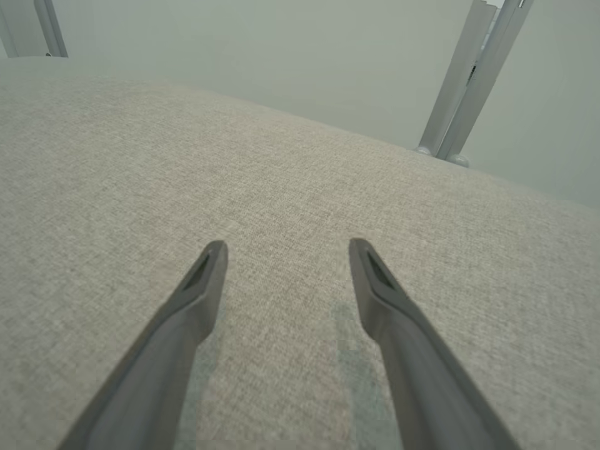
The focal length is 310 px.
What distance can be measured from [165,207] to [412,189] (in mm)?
144

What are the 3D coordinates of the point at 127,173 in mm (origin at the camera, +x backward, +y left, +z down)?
(-170, 100, -30)

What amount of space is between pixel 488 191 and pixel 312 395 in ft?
0.587

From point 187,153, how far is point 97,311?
0.395 ft

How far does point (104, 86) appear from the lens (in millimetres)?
290

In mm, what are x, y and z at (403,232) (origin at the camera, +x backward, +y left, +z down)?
(-158, -52, 4)

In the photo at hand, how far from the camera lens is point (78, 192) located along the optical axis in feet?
0.495

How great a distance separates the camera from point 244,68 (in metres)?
0.595

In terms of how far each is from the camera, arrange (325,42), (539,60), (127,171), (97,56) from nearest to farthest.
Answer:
(127,171)
(539,60)
(325,42)
(97,56)

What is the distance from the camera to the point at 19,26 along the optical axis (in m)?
0.644

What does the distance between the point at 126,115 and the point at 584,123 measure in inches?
23.50

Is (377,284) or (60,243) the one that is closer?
(377,284)

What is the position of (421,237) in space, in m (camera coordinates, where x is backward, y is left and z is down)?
(-0.157, -0.060, 0.007)

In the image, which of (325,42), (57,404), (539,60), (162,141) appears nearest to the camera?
(57,404)

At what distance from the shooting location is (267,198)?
166 millimetres

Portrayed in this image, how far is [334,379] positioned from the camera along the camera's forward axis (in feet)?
0.321

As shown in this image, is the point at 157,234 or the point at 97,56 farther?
the point at 97,56

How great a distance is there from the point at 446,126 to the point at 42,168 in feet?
1.833

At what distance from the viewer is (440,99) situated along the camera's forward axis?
510 mm

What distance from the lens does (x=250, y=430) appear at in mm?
84

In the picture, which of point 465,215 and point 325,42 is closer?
point 465,215

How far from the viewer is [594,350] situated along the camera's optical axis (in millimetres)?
119

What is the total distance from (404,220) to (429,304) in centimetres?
5.4
